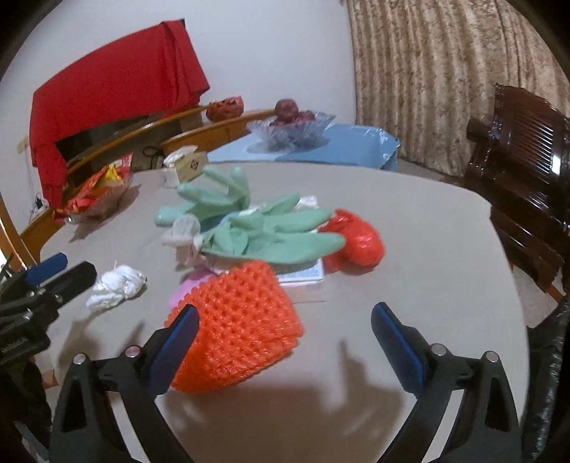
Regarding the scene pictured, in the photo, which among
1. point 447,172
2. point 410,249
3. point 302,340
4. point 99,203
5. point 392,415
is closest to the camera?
point 392,415

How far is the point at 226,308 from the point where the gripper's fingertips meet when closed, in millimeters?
43

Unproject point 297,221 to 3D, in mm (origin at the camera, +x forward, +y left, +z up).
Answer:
(216, -12, 21)

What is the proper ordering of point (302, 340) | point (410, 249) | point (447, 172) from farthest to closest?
1. point (447, 172)
2. point (410, 249)
3. point (302, 340)

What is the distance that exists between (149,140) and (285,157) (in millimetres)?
1287

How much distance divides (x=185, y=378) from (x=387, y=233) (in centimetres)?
26.1

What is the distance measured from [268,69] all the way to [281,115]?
1384 millimetres

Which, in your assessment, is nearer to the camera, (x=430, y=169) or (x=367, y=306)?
(x=367, y=306)

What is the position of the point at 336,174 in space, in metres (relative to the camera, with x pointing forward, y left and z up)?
(0.411, -0.100, 0.136)

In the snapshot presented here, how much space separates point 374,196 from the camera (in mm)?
327

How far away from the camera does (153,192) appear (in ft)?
1.700

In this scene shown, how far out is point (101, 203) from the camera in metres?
0.400

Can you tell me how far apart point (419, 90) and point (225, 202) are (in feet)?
7.146

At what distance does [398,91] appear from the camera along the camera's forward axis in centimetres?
153.6

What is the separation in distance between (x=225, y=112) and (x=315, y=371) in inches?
56.17

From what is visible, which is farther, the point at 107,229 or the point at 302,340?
the point at 107,229

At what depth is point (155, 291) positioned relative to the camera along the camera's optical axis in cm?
22.6

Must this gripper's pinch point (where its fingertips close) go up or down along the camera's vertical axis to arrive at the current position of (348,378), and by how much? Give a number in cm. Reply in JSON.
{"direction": "down", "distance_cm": 6.3}

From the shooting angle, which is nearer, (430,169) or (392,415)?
(392,415)

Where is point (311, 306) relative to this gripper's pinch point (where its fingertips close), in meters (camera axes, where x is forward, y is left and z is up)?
(0.061, -0.022, -0.021)

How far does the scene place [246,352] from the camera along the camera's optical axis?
128 mm

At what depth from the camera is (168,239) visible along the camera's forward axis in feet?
0.576

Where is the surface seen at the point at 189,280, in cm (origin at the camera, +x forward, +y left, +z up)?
(20.6, 9.8, -3.9)

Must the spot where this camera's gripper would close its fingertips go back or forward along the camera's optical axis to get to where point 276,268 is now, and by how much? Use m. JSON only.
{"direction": "forward", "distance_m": 0.054}

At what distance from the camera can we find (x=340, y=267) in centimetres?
22.1

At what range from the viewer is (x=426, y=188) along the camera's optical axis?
33.4 cm

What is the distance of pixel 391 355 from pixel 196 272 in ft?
0.644
